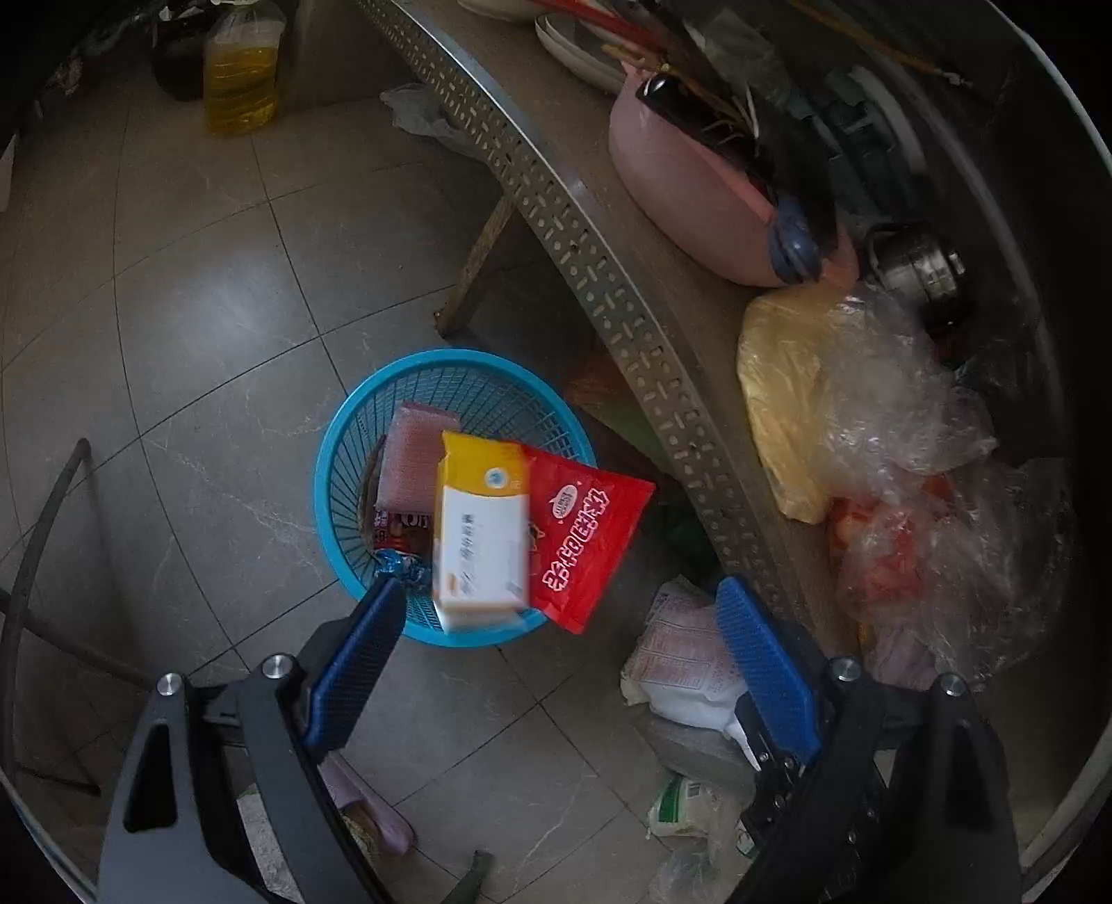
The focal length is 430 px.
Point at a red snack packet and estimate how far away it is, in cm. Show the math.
Position in the image: (591, 542)
Opposite edges: (545, 615), (588, 466)
Apparent size = √((588 − 545)² + (615 − 466)²) = 155 px
Actual size ≈ 12.6 cm
Distance = focal length × actual size ÷ apparent size = 430 × 12.6 ÷ 155 = 35.0 cm
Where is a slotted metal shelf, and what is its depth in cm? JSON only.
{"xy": [625, 313], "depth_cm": 27.8}
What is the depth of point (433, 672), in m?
0.485
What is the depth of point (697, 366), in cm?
27.3
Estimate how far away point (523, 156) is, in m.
0.262
